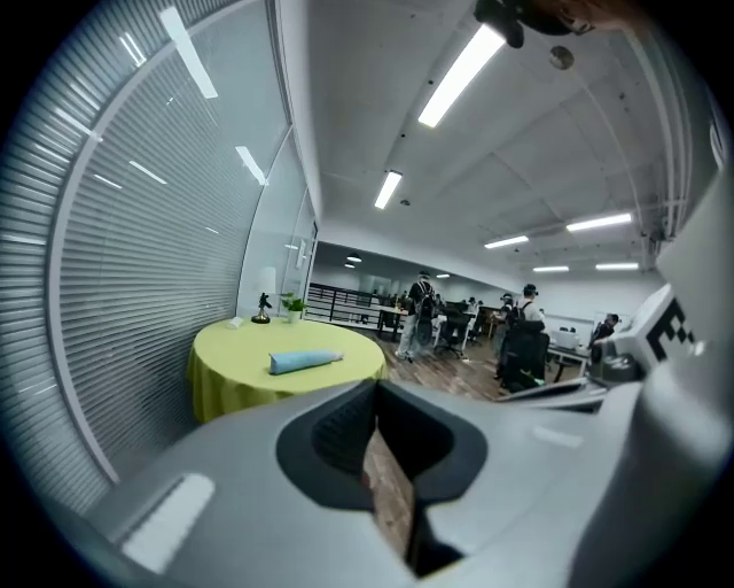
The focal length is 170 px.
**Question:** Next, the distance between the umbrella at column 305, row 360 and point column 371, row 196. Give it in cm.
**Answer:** 451.8 cm

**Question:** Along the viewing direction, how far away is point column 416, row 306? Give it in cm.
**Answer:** 286.0 cm

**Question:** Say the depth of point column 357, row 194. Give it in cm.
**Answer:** 413.0 cm

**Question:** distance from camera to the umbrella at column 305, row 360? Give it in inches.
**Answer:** 23.8 in

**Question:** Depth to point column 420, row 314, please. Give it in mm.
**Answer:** 2818 mm

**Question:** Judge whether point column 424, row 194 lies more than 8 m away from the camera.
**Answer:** nope

